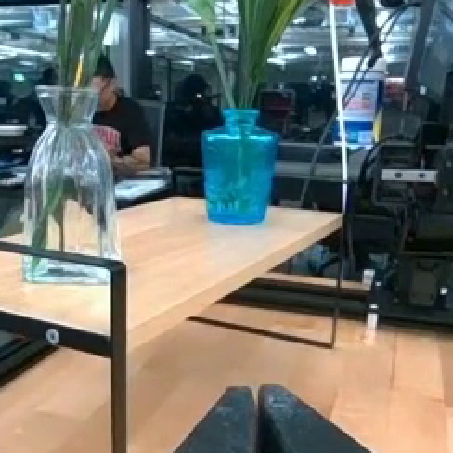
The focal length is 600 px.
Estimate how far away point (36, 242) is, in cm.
35.2
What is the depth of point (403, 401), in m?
0.550
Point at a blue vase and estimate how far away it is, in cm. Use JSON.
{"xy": [238, 143], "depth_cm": 52.3}
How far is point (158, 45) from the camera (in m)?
3.392
